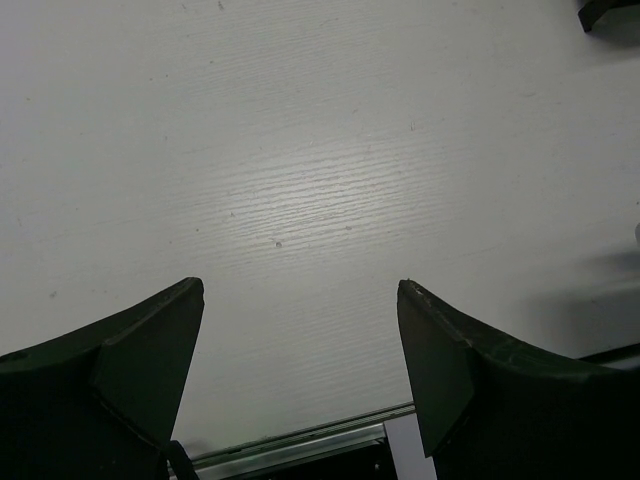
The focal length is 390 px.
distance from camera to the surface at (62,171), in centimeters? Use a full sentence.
The surface at (62,171) lies at roughly 30.5 cm from the camera.

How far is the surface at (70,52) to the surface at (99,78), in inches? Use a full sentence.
The 3D distance between the surface at (70,52) and the surface at (99,78) comes to 1.4 in.

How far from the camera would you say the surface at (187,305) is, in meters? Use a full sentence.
The estimated depth of the surface at (187,305) from the camera is 0.133 m.

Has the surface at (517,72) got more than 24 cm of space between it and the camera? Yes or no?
yes

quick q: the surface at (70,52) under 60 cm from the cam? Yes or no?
yes

